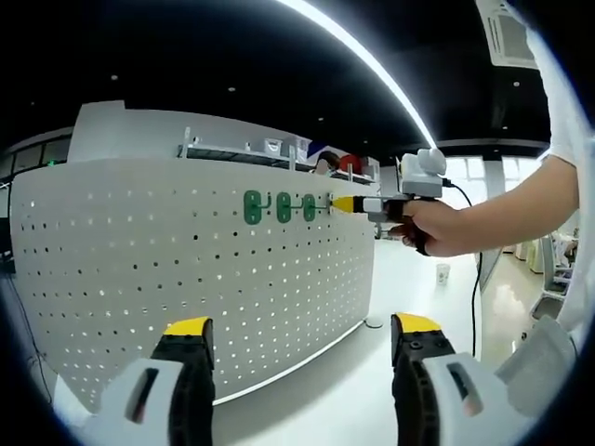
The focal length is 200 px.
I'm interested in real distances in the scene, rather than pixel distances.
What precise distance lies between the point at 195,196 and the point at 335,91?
2.976 m

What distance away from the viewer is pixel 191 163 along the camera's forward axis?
191 millimetres

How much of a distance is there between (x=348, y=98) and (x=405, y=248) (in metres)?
2.425

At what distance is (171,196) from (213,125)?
115.56 inches

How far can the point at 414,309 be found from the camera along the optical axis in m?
0.516

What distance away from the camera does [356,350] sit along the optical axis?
371 millimetres

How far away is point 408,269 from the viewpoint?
3.049 ft

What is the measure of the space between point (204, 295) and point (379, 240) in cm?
195.9

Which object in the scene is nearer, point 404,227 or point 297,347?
point 404,227

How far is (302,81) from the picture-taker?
6.870 ft

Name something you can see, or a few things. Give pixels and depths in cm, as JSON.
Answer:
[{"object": "white pegboard", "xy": [168, 279], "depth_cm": 17.9}]

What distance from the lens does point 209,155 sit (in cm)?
215.0

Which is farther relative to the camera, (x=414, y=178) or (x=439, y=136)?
(x=439, y=136)

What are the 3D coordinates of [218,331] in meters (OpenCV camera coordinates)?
(-0.110, 0.139, 0.221)

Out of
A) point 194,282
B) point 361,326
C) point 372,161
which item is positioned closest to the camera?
point 194,282

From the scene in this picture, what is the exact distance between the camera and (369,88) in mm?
2242

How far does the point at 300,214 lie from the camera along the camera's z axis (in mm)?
308

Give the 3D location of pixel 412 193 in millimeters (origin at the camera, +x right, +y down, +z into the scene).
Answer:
(160, -48, 248)
